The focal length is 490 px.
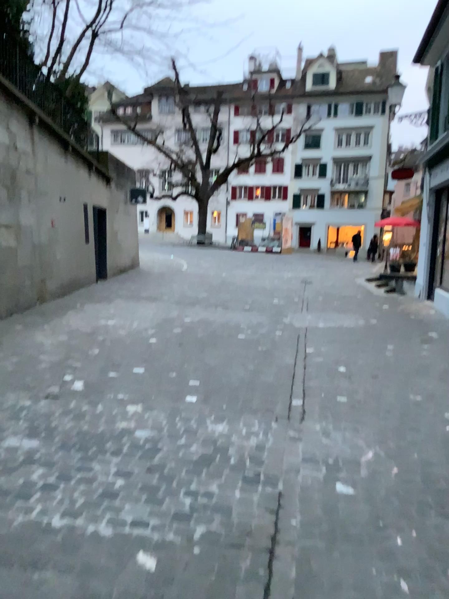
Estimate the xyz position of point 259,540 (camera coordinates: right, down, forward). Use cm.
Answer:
(16, 108, 216)

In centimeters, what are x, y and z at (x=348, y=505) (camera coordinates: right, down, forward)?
(62, 105, 245)

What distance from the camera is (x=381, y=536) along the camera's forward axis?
7.19 feet

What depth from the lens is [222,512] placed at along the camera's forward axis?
236 cm

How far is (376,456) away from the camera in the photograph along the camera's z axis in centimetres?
300

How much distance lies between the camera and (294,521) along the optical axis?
7.59 ft

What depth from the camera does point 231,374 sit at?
4707mm

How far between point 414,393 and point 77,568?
316 centimetres

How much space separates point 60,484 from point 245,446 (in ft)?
3.71

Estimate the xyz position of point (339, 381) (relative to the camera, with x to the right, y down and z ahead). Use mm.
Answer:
(1075, 823, 4605)

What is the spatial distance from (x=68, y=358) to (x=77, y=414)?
4.92ft

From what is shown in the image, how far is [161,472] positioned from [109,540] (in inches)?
25.2

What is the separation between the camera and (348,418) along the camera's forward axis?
3.66m

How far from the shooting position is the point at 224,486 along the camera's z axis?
103 inches

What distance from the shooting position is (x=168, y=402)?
3.86 meters

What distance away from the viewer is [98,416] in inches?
137
